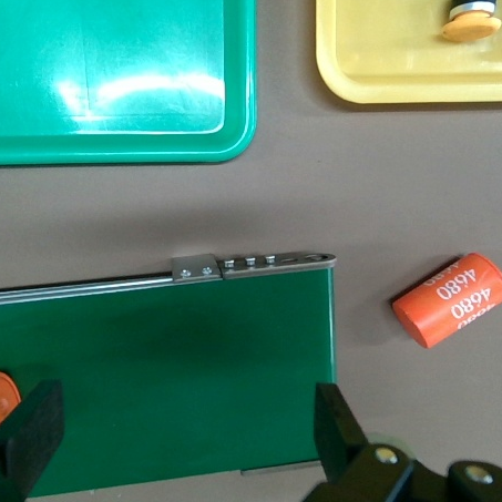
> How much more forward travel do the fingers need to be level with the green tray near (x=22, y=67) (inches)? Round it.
7 in
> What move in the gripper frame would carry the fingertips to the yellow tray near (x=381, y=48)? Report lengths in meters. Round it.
right by 0.14 m, up by 0.19 m, forward by 0.19 m
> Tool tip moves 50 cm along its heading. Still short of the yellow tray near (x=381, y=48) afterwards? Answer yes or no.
no
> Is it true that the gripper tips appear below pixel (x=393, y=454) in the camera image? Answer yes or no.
no
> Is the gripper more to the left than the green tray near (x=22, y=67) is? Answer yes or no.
no
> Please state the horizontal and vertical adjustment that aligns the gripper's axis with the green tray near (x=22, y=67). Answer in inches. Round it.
left by 5 in, up by 7 in
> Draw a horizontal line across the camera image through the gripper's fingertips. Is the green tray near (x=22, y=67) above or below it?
above
